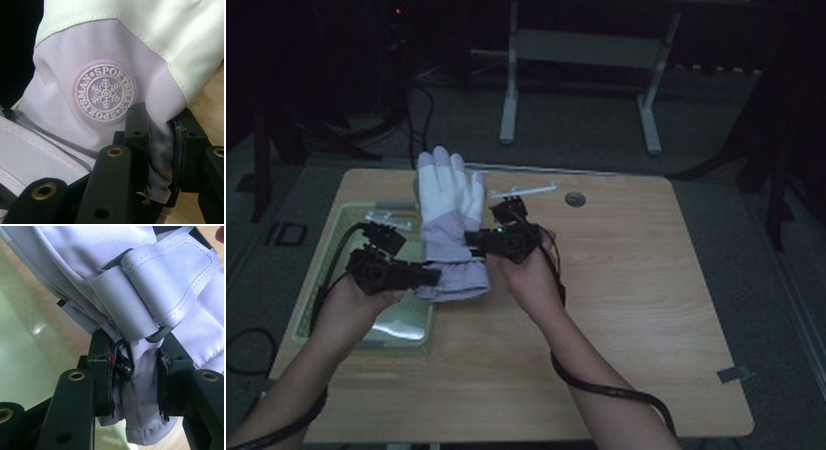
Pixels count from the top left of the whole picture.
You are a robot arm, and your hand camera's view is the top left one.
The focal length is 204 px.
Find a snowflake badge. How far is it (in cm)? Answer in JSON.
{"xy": [104, 93], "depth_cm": 9.3}
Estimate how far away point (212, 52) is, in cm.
7.9
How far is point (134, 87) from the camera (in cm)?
9.4
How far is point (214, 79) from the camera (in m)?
0.303
